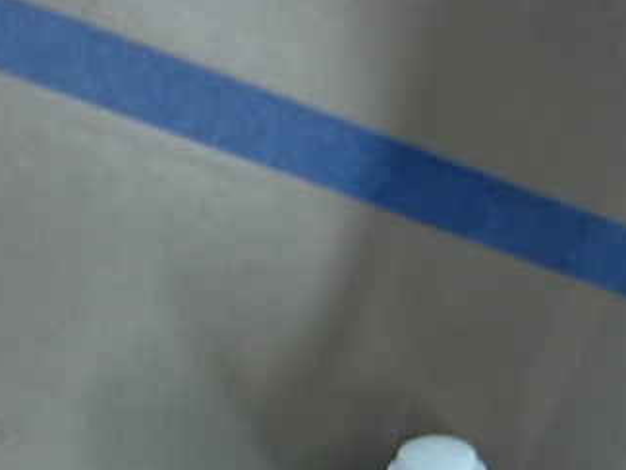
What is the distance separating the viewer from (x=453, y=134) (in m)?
0.124

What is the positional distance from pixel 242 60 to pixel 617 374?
7.3 centimetres

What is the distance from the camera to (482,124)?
0.406 ft

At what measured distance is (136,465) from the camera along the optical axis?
14.3cm

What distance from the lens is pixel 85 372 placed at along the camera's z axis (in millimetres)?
138

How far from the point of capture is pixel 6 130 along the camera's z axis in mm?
126

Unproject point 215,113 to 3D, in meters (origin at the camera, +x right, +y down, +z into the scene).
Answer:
(-0.013, -0.016, 0.124)

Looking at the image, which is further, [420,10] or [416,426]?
[416,426]

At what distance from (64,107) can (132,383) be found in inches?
1.68

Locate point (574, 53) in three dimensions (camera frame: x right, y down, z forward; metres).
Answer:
(0.035, -0.024, 0.120)

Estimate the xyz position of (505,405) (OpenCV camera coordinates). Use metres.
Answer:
(0.030, 0.027, 0.138)

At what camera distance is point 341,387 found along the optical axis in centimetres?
13.8

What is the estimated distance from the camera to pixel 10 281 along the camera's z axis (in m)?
0.133

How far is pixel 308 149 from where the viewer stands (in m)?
0.125

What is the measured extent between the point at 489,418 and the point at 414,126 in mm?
48

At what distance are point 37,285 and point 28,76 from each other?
30mm

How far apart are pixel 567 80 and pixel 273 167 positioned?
0.137ft

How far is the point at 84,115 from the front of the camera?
125 millimetres

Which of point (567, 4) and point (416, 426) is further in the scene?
point (416, 426)
